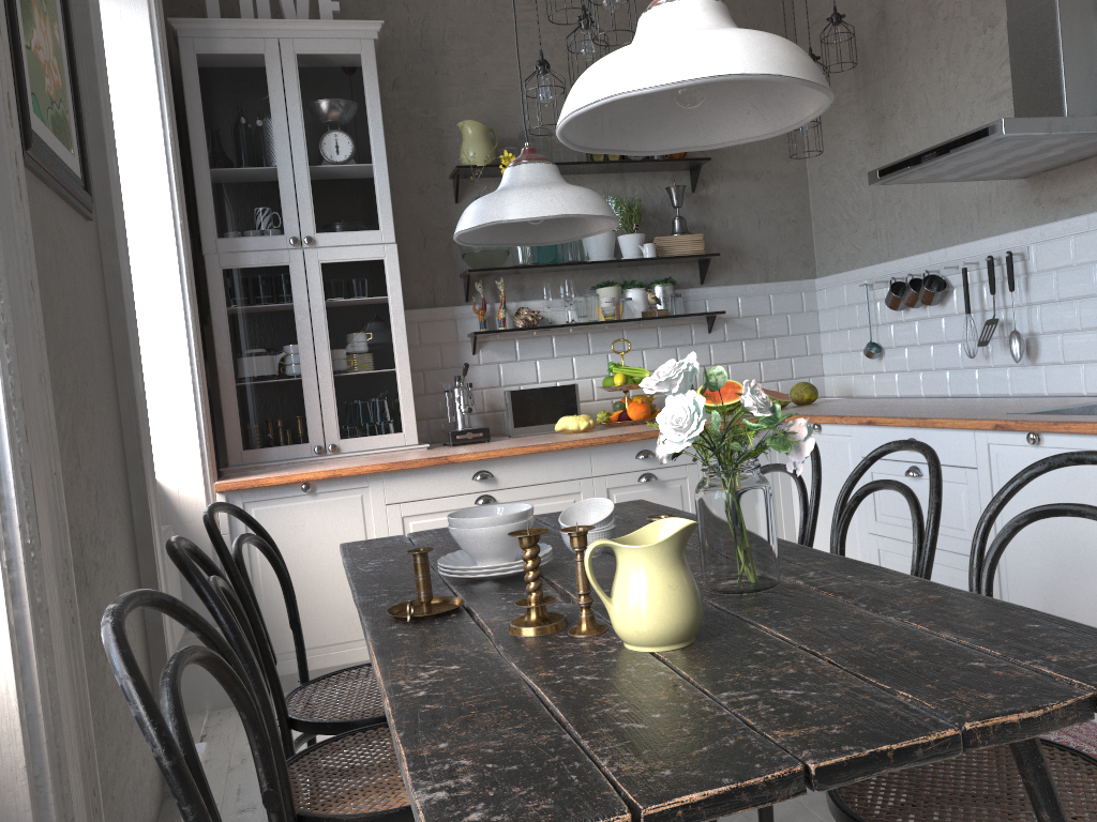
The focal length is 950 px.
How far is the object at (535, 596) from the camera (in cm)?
150.8
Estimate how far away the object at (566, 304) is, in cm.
475.9
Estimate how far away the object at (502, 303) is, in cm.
465.2
